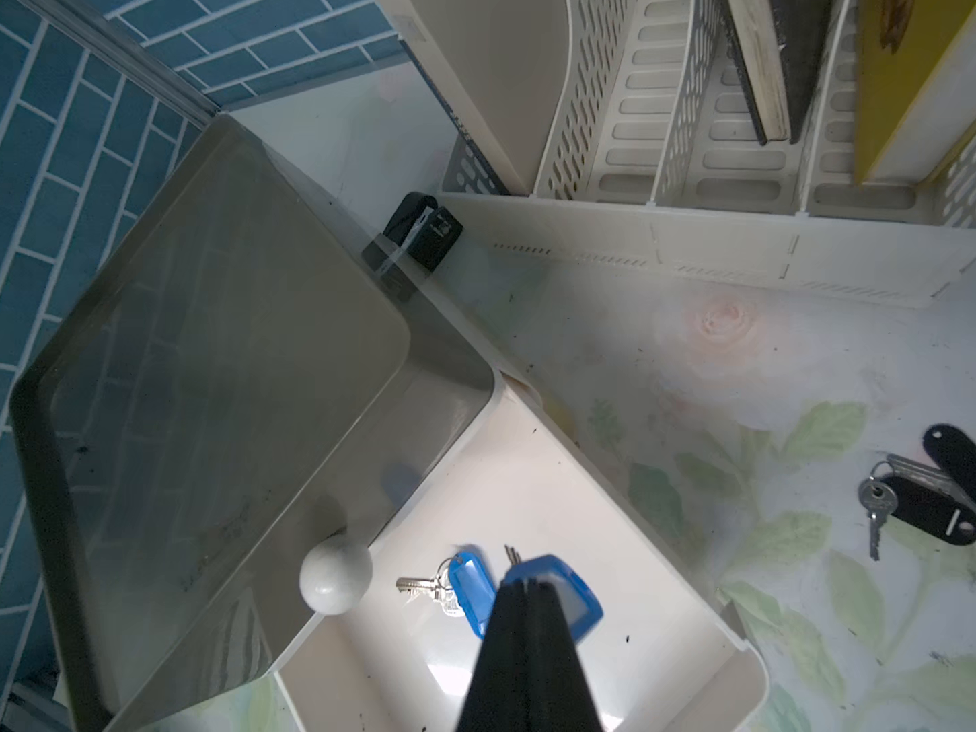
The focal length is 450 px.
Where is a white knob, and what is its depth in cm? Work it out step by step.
Location: (336, 570)
Edge pixels: (304, 559), (365, 591)
Span in pixels = sqrt((365 - 304)**2 + (591 - 559)**2) = 69 px
Real span ~ 2.8 cm
Distance from the camera = focal length * real span / span in pixels = 450 * 2.8 / 69 = 18.3 cm
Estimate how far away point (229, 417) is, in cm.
19.7
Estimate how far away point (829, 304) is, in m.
0.310
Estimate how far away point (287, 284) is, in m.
0.204
